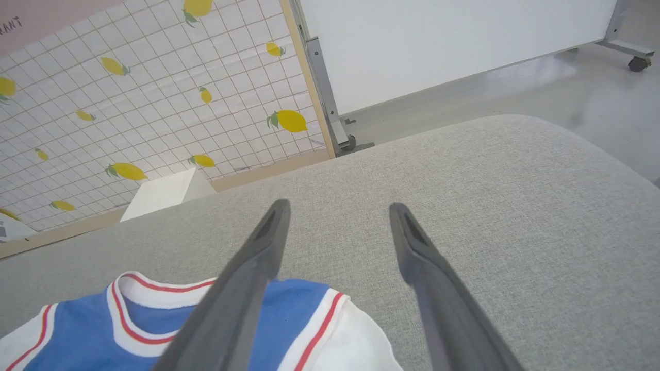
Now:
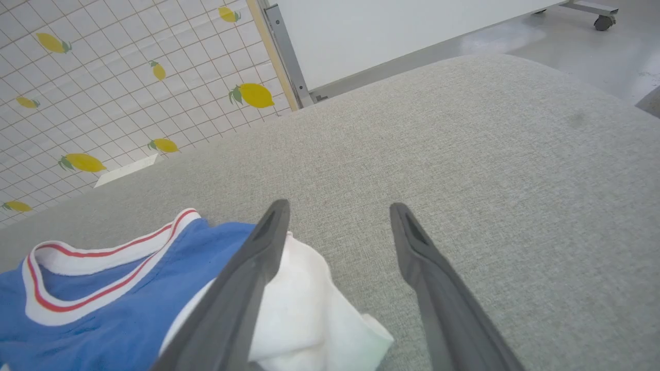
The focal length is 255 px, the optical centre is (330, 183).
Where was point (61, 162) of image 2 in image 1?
[107, 169]
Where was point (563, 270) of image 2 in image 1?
[582, 356]
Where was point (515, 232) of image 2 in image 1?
[544, 316]
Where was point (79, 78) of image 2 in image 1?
[134, 97]
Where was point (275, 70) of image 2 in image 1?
[311, 99]
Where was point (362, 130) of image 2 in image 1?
[406, 194]
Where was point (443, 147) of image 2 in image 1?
[481, 223]
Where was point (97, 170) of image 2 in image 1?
[139, 179]
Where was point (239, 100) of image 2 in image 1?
[276, 124]
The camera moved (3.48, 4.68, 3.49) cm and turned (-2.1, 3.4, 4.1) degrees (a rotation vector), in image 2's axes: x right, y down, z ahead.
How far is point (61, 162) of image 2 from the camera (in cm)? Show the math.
Match in image 1: (107, 169)
Lens distortion: too large to triangulate
Estimated depth ≈ 75.2 cm
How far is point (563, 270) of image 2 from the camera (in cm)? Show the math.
Match in image 1: (582, 356)
Lens distortion: too large to triangulate
Estimated depth ≈ 13.0 cm
